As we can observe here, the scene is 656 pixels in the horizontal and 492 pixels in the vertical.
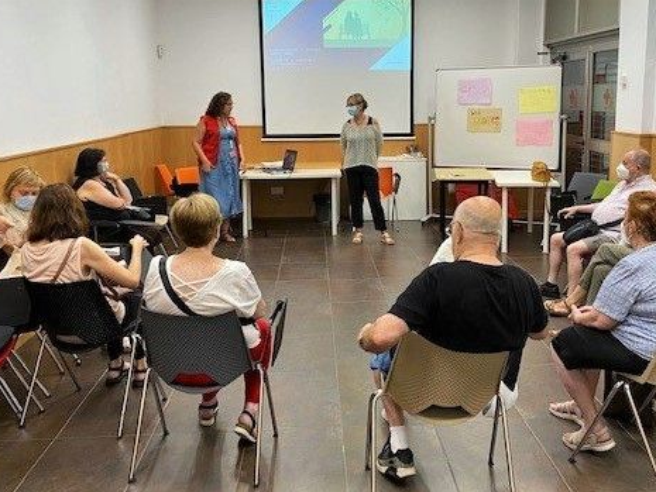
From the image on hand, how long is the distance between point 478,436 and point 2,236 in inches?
109

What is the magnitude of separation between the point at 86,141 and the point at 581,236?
4.02 m

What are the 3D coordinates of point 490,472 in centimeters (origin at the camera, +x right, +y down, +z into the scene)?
(66, 92, 300)

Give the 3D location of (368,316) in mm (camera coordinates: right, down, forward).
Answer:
(283, 486, 5148)

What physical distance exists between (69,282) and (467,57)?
6.98 metres

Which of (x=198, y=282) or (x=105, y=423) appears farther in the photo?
(x=105, y=423)

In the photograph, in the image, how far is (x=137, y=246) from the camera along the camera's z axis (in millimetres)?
3512

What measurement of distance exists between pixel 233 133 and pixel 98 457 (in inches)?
196

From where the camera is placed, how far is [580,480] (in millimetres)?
2914

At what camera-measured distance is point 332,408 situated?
12.0ft

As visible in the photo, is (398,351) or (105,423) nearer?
(398,351)

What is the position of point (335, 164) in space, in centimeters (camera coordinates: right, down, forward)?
(9, -98, 899)

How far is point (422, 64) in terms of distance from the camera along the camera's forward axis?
9.20 meters

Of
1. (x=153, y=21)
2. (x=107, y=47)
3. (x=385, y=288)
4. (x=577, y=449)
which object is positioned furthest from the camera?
(x=153, y=21)

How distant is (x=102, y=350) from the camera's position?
4.58m

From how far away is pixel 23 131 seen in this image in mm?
5067

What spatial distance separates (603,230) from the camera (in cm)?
523

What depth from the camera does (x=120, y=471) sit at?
3099 mm

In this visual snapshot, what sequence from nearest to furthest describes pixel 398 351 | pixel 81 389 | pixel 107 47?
pixel 398 351 → pixel 81 389 → pixel 107 47

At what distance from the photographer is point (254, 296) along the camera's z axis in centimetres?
301

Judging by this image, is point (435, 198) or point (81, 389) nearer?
point (81, 389)

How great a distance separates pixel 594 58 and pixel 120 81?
4.80 m

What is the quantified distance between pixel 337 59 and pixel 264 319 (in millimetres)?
6462
